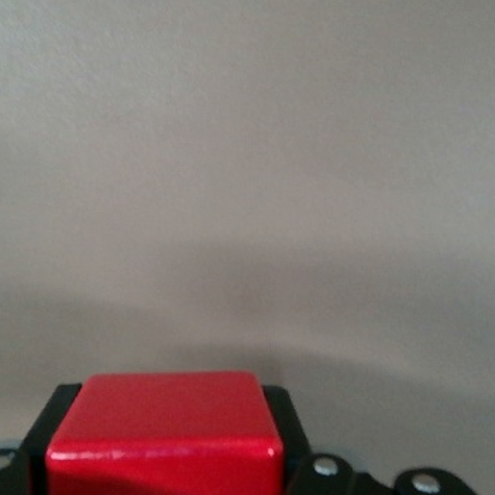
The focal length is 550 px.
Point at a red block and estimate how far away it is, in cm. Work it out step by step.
Position in the image: (164, 463)
Endpoints: (47, 463), (282, 463)
Size in pixels = 282 - 47 = 235 px
True size ~ 5.1 cm
Distance from the camera = focal length * true size / size in pixels = 550 * 5.1 / 235 = 11.9 cm
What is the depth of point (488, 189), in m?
0.232
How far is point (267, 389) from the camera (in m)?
0.154
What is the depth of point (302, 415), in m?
0.244
